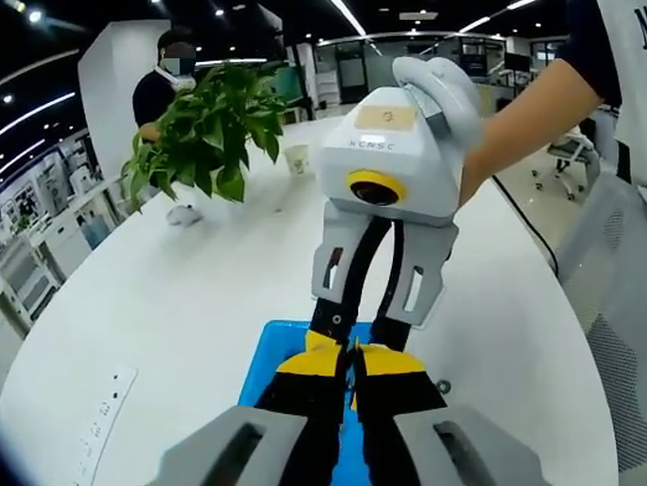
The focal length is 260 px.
<question>The spot at pixel (560,184) is further than the spot at pixel (331,267) by how much in inches? A rough figure will do.</question>
<answer>The spot at pixel (560,184) is farther by 61 inches.</answer>
<question>Which is farther out, the spot at pixel (476,331) or the spot at pixel (368,30)?</question>
<answer>the spot at pixel (368,30)</answer>
<question>How much deeper does the spot at pixel (534,45) sit in the image than the spot at pixel (185,124) in inches? A rough figure will do.</question>
<answer>Looks like 106 inches.</answer>
<question>How far into the scene is the spot at pixel (519,280), counting from the camera in inches? A rough figure will do.</question>
<answer>It's 11 inches away.</answer>
<question>What's the 3D distance the spot at pixel (185,124) to the spot at pixel (331,267) in inches? A rough figure will do.</question>
<answer>The distance is about 17 inches.</answer>
